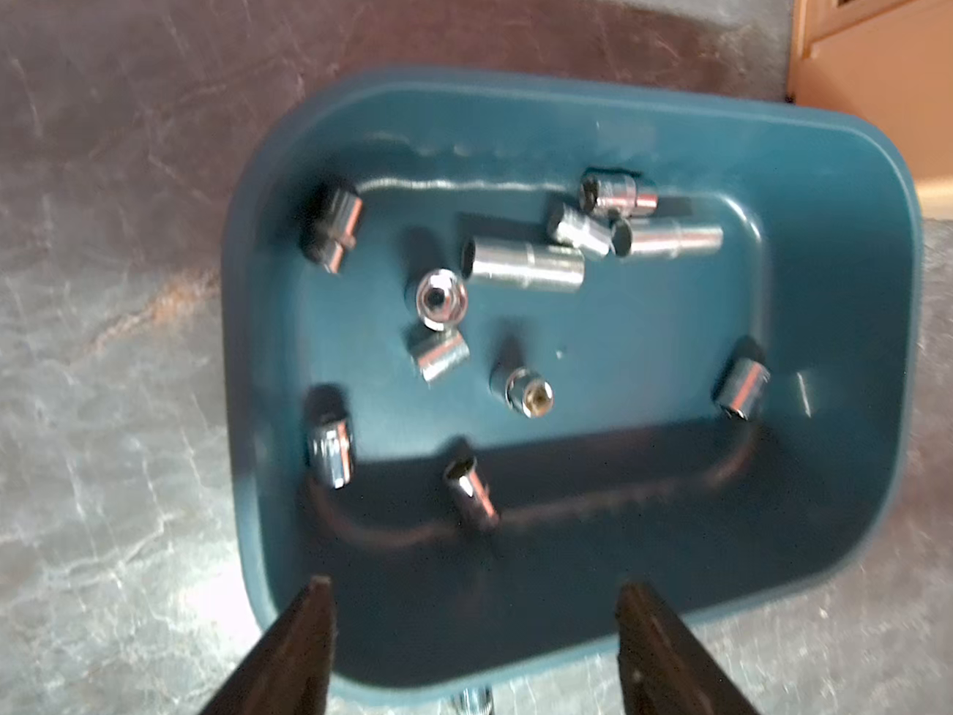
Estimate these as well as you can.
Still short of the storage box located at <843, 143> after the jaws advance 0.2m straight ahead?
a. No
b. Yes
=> a
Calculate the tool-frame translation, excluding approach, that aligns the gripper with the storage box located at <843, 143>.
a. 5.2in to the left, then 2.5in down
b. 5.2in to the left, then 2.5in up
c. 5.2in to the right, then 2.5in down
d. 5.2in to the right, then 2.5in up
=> d
